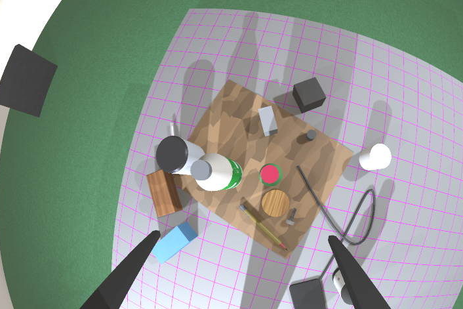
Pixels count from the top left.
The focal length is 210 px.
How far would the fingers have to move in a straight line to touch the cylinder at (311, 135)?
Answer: 36.7 centimeters
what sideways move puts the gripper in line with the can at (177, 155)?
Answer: 14.8 centimeters left
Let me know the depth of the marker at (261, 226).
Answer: 44.9 centimeters
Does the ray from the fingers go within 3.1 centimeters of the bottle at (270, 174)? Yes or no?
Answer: no
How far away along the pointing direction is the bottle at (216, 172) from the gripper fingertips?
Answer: 20.5 centimeters
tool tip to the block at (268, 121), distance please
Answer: 35.3 centimeters
